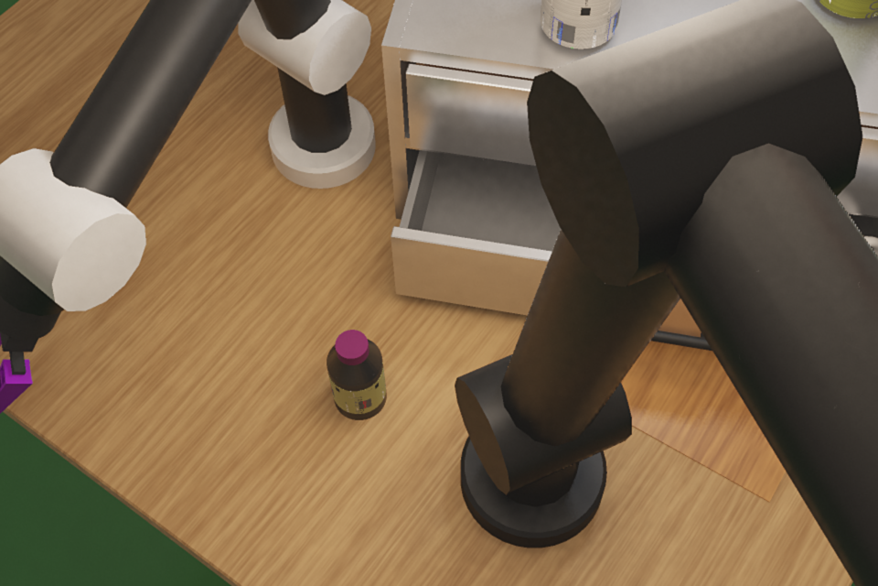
> Please tell me the depth of the surface at (466, 52) as seen from the camera. Give it in millimeters.
997 millimeters
> Please tell me the depth of the bottle at (357, 375) as seen from the camera. Give it in millimeters.
1040 millimeters
> Please tell me the depth of the surface at (429, 261) as seen from the camera. Give it in millimeters.
1094 millimeters
> Please tell me the depth of the surface at (295, 39) as seen from the camera. Give it in millimeters.
1078 millimeters
> Please tell me the depth of the surface at (436, 291) as seen from the camera. Give it in millimeters.
1140 millimeters
> Please tell me the depth of the surface at (552, 266) as seen from the camera. Give it in millimeters.
655 millimeters
> Quick sanity check: the surface at (330, 352) more than 500 millimeters out from the camera? Answer yes or no.
yes
> what depth is the surface at (507, 271) at
Give it in millimeters.
1082 millimeters
